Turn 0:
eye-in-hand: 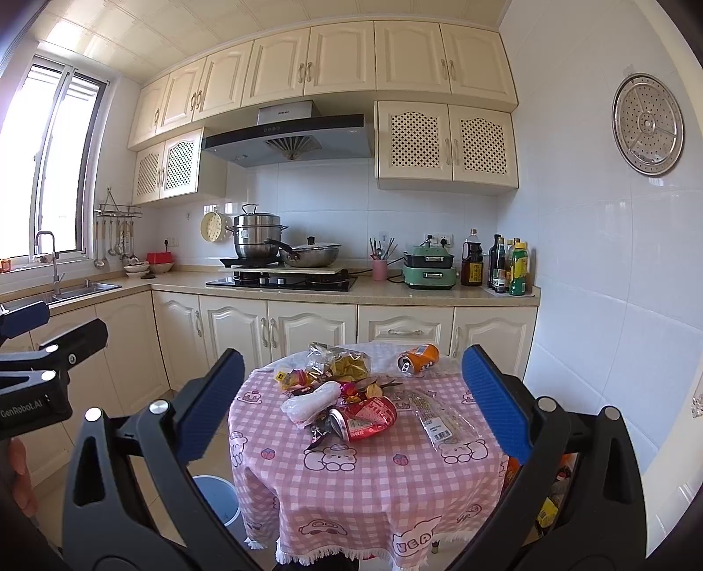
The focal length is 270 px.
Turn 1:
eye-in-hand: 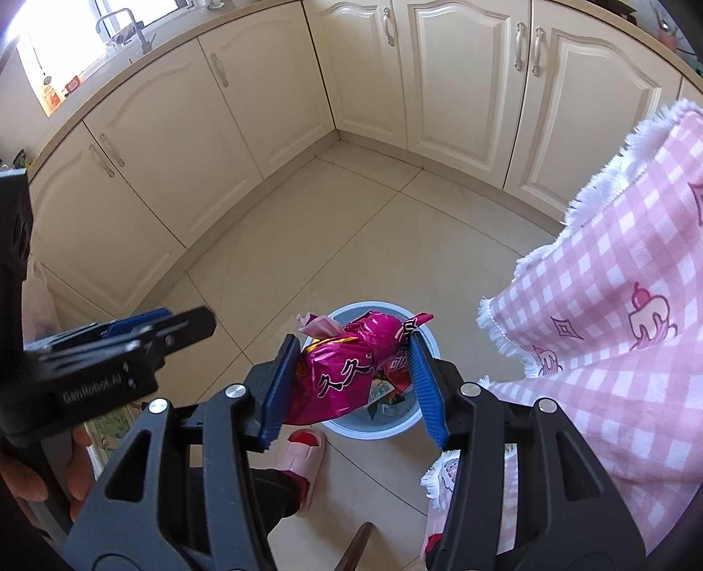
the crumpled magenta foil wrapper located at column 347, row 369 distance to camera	10 centimeters
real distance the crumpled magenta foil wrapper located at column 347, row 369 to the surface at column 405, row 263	75 centimeters
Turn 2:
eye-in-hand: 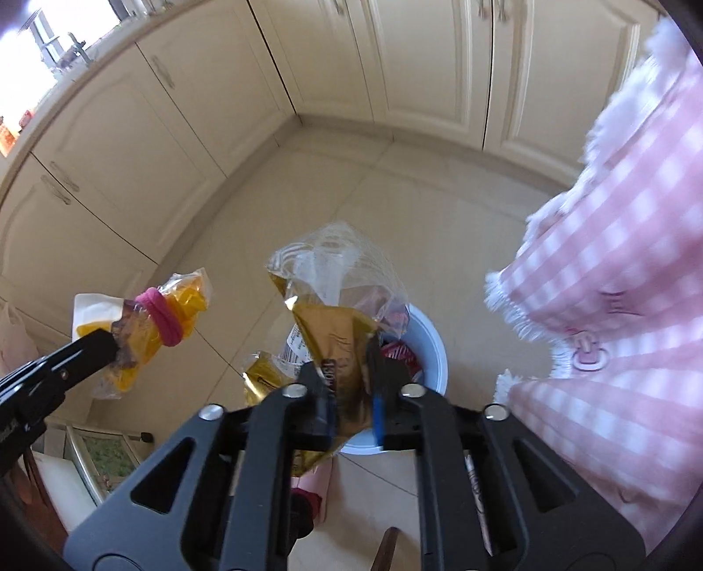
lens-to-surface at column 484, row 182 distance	78 centimeters
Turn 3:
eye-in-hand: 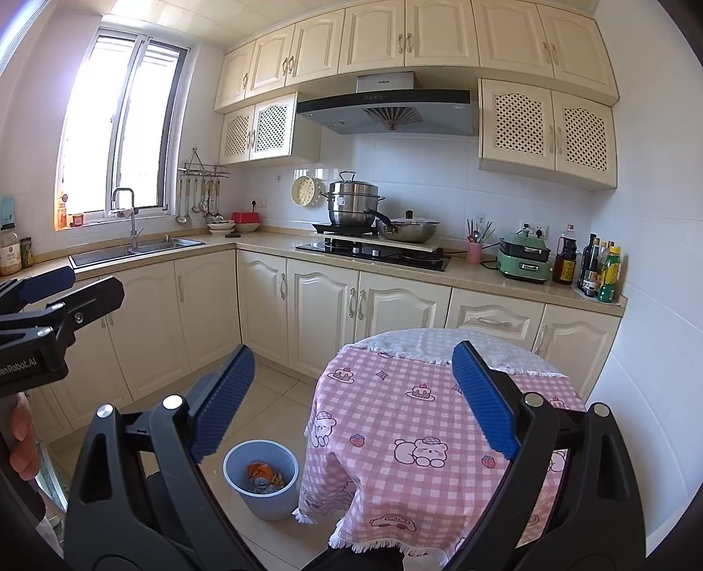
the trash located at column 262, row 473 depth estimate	72 centimeters
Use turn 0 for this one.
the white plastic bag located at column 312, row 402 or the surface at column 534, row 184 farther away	The surface at column 534, row 184
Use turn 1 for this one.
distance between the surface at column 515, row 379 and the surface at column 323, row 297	61 centimeters
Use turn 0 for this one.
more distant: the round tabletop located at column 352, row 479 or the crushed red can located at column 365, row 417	The crushed red can
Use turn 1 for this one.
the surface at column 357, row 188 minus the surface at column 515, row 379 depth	46 centimeters
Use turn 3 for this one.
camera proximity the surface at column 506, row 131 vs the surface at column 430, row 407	The surface at column 430, row 407
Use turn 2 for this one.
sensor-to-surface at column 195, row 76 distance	61 centimeters
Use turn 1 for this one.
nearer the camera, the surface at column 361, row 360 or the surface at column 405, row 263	The surface at column 361, row 360
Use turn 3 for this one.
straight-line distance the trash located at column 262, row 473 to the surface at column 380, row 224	121 centimeters
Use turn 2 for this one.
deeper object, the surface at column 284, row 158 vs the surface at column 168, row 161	The surface at column 284, row 158
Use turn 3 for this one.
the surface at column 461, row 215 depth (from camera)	148 centimeters
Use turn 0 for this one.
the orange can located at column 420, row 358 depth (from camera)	60 centimeters
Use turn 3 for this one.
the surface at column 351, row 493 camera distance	37 centimeters
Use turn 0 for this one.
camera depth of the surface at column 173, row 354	132 centimeters
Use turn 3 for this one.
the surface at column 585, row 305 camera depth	79 centimeters
